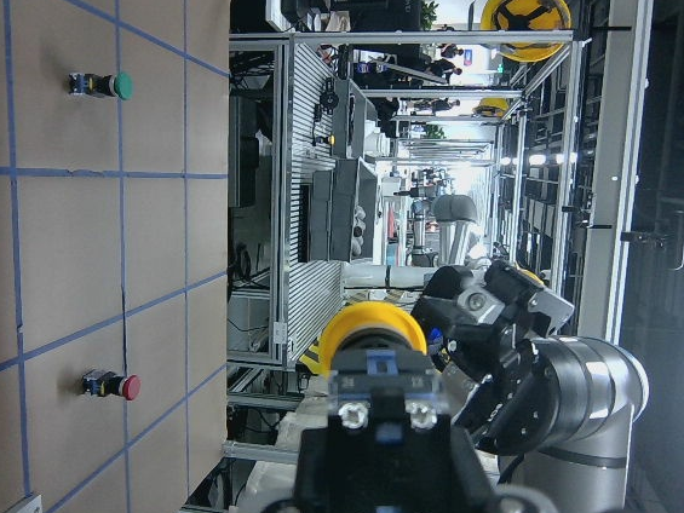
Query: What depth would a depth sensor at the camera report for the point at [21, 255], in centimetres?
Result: 71.5
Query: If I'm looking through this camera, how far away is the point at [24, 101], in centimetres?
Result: 70.5
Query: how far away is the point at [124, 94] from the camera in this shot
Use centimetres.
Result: 79.6
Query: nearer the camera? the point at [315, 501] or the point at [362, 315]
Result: point at [315, 501]
